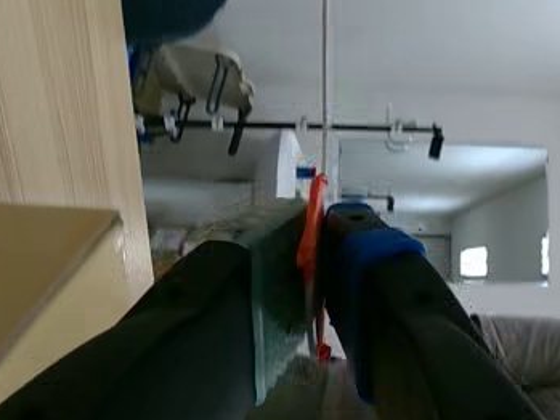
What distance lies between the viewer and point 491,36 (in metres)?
1.901

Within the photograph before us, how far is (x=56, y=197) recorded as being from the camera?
41.1 cm

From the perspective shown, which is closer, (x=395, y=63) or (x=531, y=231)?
(x=395, y=63)

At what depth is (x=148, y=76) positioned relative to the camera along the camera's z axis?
6.826ft

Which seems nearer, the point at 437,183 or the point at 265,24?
the point at 265,24

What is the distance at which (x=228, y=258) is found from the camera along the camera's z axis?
9.9 centimetres

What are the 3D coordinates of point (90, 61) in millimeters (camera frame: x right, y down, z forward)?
(-127, -102, 450)

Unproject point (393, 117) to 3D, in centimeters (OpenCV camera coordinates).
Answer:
(46.0, -37.3, 249.5)

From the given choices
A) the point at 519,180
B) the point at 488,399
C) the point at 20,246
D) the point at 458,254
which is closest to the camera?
the point at 488,399

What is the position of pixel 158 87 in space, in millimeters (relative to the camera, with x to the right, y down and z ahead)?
(-417, -429, 2269)

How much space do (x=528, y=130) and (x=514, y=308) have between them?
2.353 feet

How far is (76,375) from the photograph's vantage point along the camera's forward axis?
74 mm

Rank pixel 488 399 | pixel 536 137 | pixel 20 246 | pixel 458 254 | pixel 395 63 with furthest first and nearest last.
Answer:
pixel 458 254, pixel 536 137, pixel 395 63, pixel 20 246, pixel 488 399

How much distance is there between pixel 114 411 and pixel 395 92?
8.222 feet

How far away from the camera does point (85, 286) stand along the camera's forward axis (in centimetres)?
18.5

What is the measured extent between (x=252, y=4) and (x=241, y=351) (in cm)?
183.6

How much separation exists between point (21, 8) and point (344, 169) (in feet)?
8.104

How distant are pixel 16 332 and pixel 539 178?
255.1cm

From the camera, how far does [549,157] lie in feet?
7.842

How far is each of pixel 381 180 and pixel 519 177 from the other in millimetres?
620

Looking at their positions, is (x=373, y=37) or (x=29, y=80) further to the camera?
(x=373, y=37)

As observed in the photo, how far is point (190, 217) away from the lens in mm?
2306

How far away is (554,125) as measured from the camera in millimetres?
2395
